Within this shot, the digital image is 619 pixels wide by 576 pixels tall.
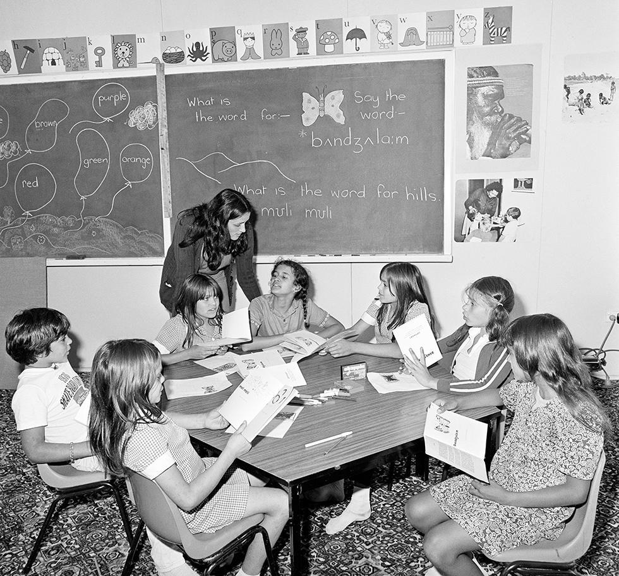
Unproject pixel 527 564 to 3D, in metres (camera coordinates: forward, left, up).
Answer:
(1.72, -0.60, -0.76)

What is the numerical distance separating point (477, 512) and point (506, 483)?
137mm

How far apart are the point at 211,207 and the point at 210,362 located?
3.42ft

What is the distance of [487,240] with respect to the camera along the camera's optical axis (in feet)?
14.5

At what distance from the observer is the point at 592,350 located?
14.6 feet

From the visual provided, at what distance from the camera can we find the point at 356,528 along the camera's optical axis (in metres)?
2.66

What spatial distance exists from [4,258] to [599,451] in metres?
4.63

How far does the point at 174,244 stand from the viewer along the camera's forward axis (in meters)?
3.63

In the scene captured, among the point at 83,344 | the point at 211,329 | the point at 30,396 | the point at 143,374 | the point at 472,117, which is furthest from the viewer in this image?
the point at 83,344

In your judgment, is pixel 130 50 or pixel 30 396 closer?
pixel 30 396

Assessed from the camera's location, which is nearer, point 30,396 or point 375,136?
point 30,396

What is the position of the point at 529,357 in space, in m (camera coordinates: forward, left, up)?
(1.88, -0.66, -0.21)

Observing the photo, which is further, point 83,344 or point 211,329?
point 83,344

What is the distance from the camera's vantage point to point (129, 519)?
2646 millimetres

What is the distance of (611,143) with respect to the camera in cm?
427

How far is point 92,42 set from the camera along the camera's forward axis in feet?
15.2

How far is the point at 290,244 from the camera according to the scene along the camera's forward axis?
15.0ft

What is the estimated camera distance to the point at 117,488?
2.34m

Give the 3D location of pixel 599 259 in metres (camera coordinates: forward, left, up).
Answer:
(4.40, -2.03, 0.20)

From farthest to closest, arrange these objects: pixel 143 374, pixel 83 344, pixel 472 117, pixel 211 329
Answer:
pixel 83 344 > pixel 472 117 > pixel 211 329 > pixel 143 374

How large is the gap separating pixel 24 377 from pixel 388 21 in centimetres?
327

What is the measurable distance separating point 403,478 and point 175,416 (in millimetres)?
1448

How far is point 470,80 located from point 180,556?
3502 mm
